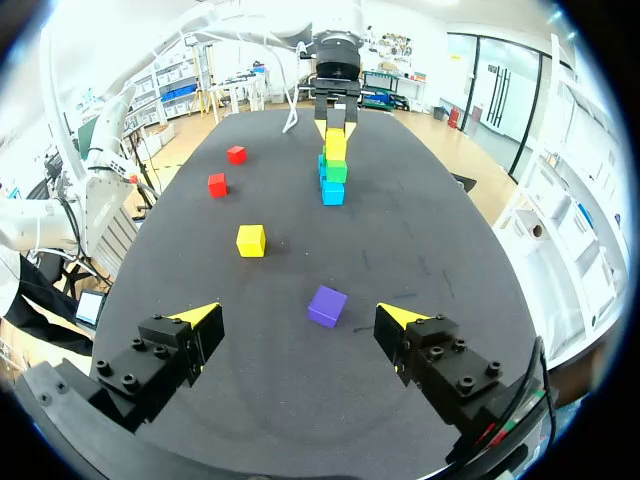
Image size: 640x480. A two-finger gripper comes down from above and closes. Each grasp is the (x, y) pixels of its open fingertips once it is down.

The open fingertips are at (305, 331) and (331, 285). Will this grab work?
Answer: Yes

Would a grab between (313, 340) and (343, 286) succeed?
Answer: Yes

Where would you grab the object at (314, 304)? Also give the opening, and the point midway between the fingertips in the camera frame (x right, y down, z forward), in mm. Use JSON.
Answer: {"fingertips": [[305, 300], [349, 321]], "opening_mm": 52, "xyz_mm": [20, 82, 211]}

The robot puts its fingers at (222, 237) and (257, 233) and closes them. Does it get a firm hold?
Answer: No

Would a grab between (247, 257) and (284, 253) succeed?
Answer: No

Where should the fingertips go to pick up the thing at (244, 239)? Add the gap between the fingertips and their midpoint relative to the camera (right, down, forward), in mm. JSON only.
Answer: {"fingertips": [[234, 246], [273, 245]], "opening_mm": 52, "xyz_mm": [-70, 16, 271]}

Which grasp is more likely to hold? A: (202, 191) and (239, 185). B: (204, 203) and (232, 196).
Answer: A

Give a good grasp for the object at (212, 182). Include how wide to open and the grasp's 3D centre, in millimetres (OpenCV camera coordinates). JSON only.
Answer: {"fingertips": [[206, 191], [233, 186]], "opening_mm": 53, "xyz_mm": [-161, -82, 361]}

